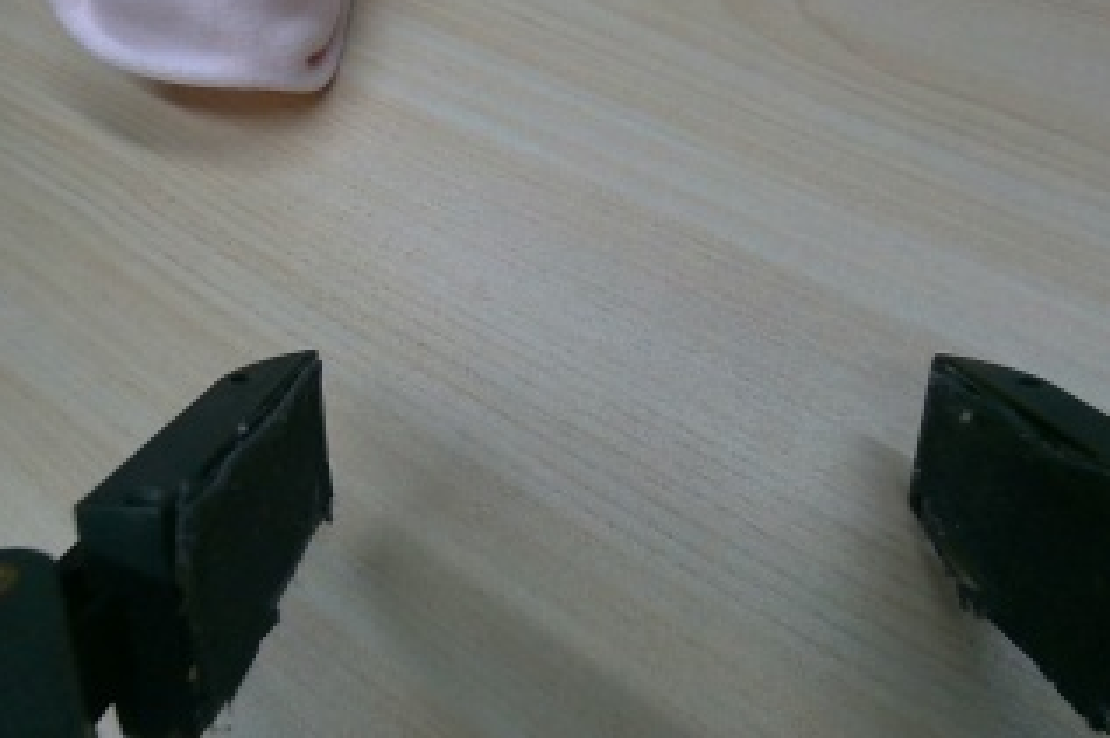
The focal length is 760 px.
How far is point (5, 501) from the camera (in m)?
0.118
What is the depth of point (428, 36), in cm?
15.9
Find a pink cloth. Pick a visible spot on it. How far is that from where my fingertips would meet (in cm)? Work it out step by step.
Where the fingertips would meet: pixel (611, 404), depth ≈ 11.2 cm
Pink cloth: pixel (204, 5), depth ≈ 13.3 cm
Ahead = object depth − fingertip depth = 13.3 − 11.2 = 2.1 cm
Right of the fingertips ≈ -7.0 cm
Down from the fingertips ≈ -6.9 cm
Total distance = √(ahead² + right² + down²) = √(2.1² + (-7.0)² + (-6.9)²) = 10.1 cm
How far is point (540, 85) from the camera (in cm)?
14.9
